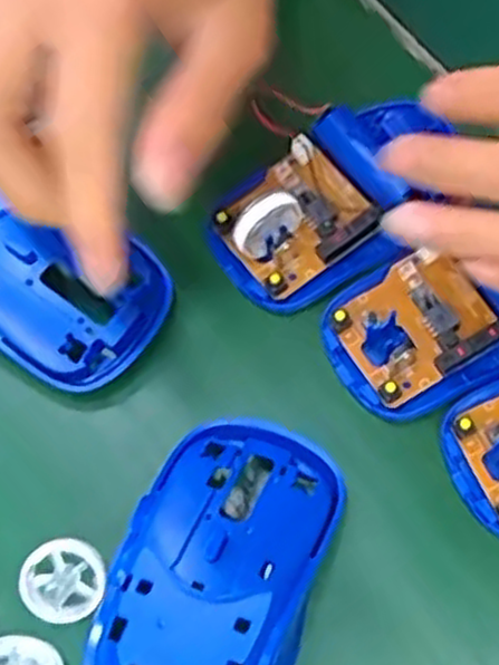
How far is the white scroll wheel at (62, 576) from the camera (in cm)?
26.2
